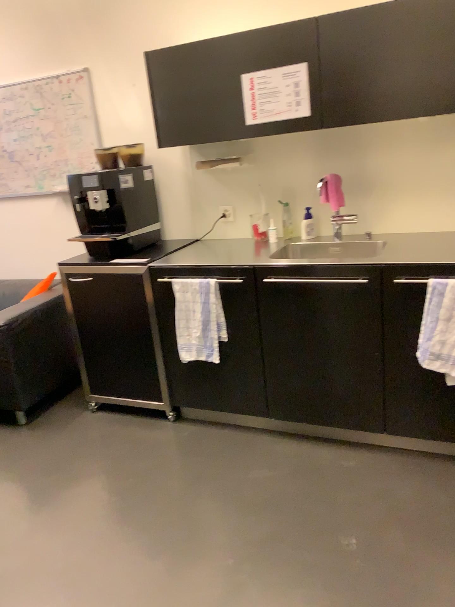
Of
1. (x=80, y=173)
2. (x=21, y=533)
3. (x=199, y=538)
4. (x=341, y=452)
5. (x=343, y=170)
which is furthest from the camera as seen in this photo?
(x=80, y=173)

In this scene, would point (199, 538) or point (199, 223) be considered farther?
point (199, 223)

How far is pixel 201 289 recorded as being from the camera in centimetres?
237

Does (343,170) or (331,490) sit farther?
(343,170)

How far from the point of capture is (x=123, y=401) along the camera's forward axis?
2854mm

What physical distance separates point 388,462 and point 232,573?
2.92ft

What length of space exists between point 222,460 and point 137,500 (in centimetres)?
43

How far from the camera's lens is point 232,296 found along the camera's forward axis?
7.72 feet

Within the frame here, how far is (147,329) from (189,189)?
88 cm

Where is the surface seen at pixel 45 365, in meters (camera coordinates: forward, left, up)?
(2.95, 1.07, -0.40)

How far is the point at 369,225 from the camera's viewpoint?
2598 millimetres

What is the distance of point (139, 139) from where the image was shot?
2.98 meters

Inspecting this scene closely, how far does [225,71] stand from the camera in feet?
7.52

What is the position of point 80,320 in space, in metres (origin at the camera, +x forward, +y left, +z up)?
(2.81, 0.81, -0.13)

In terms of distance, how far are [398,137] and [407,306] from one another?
892 millimetres

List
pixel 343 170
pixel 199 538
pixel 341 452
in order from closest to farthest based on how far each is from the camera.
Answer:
pixel 199 538
pixel 341 452
pixel 343 170

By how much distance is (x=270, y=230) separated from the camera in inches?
110

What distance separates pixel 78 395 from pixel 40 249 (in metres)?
1.09

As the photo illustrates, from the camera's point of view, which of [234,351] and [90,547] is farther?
[234,351]

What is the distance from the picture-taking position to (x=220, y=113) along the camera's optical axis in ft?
7.77

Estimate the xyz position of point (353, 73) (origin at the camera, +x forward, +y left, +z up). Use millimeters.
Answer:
(2090, -527, 928)

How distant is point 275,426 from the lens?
98.9 inches

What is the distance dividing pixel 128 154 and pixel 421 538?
2.36m
